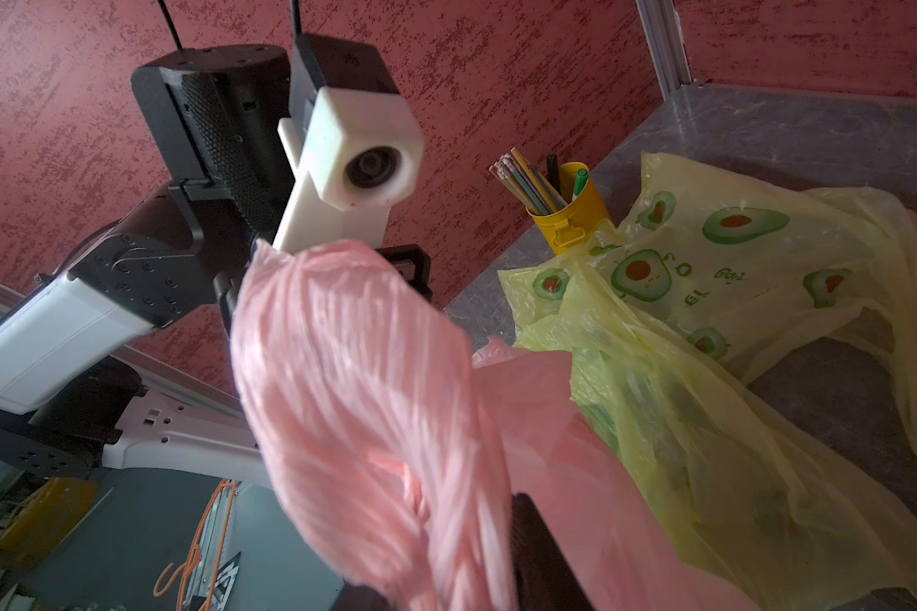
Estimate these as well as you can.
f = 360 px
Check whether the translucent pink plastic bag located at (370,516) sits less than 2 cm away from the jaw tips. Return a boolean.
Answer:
False
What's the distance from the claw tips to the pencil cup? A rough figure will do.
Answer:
~43 cm
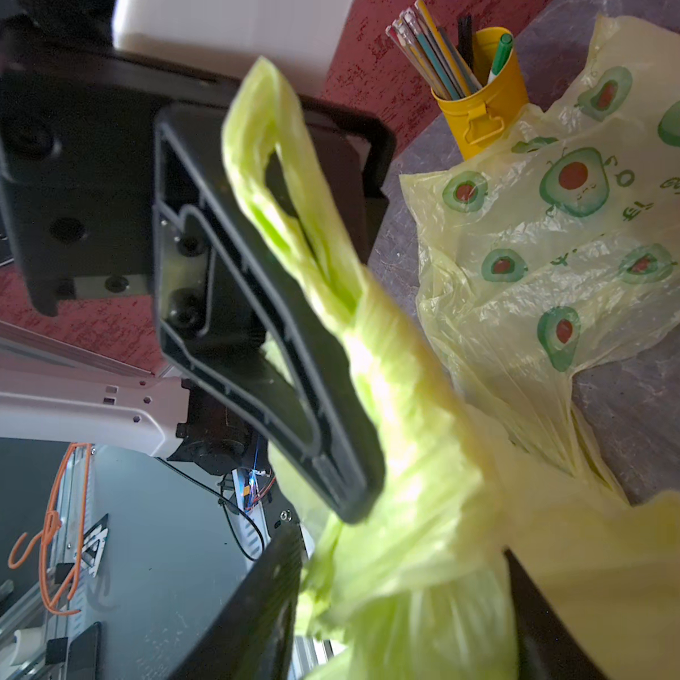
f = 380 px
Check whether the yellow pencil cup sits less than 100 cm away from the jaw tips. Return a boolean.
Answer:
True
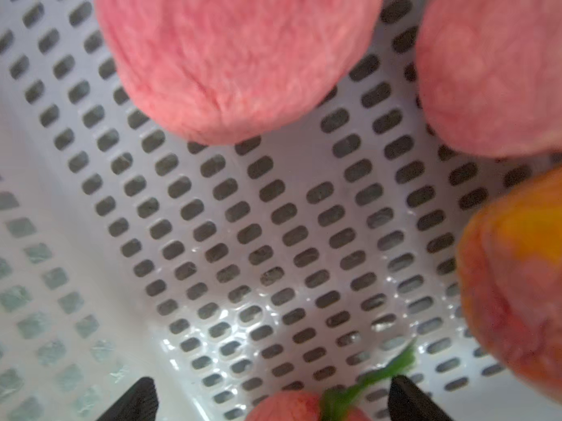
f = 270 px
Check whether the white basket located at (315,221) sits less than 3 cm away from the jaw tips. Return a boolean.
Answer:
False
